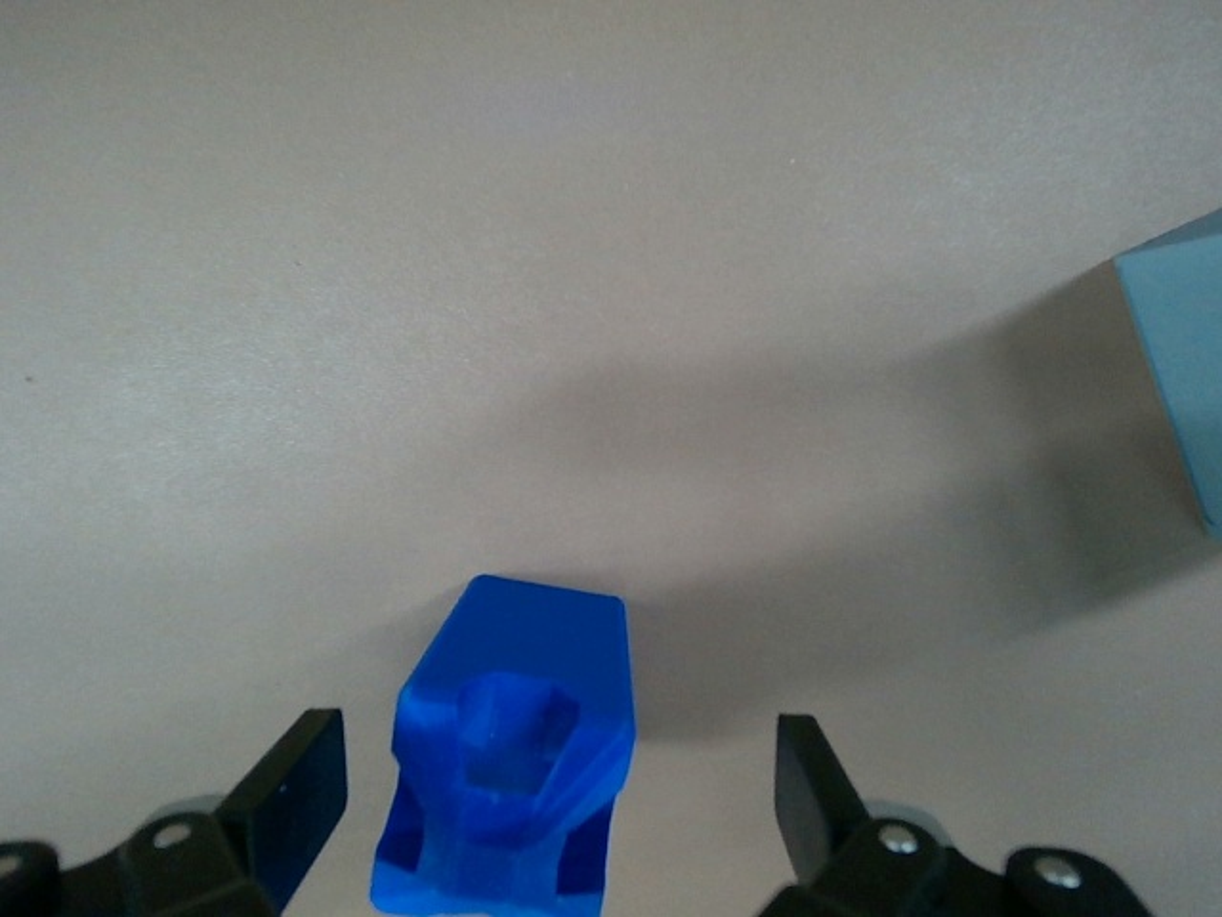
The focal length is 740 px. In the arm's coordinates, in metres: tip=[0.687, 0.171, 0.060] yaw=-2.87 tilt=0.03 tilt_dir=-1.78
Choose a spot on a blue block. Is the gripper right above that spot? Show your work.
Blue block: at (516, 725)
Where the gripper would land: (573, 712)
Gap right in the picture ~ -0.009 m
Gap up in the picture ~ 0.004 m
Picture right, in the arm's axes = (cos(yaw), sin(yaw)) = (cos(-2.87), sin(-2.87)) = (-0.963, -0.268)
Picture up, in the arm's axes = (-sin(yaw), cos(yaw)) = (0.268, -0.963)
Move = gap right * picture right + gap up * picture up = -0.009 * (-0.963, -0.268) + 0.004 * (0.268, -0.963) = (0.010, -0.001) m
Target = tip + move = (0.687, 0.171) + (0.010, -0.001) = (0.697, 0.170) m
Length of the move = sqrt(0.010**2 + (-0.001)**2) = 0.010 m
Lined up (within 0.02 m)? 0.010 < 0.02, so yes
